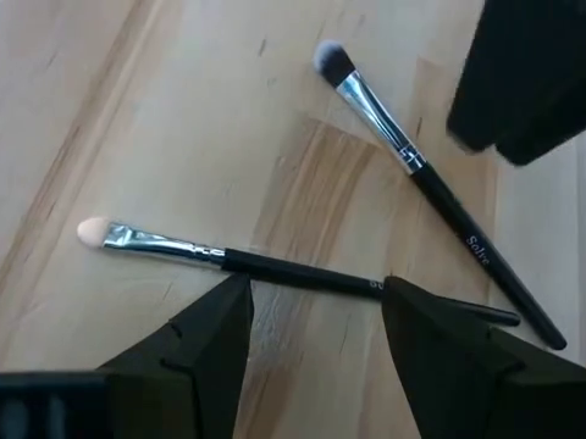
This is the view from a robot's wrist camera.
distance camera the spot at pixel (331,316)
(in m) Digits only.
0.111

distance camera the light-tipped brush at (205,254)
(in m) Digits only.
0.102

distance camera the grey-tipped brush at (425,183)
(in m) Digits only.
0.130

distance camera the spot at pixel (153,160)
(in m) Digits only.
0.104

